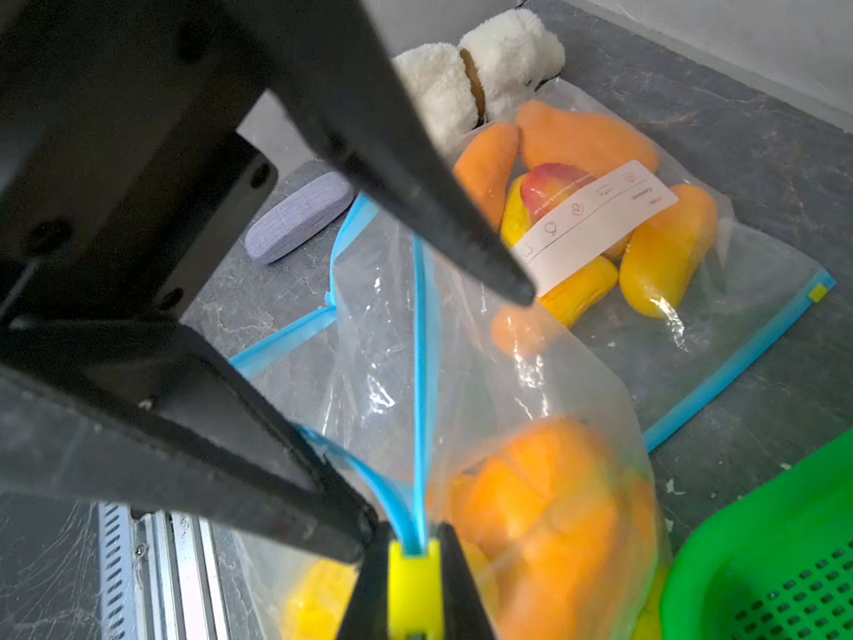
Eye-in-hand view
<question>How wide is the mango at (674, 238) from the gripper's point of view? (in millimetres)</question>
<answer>roughly 56 mm</answer>
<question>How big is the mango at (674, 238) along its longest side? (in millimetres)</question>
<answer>Looks like 110 mm.</answer>
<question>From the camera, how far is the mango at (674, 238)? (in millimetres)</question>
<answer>About 344 mm.</answer>
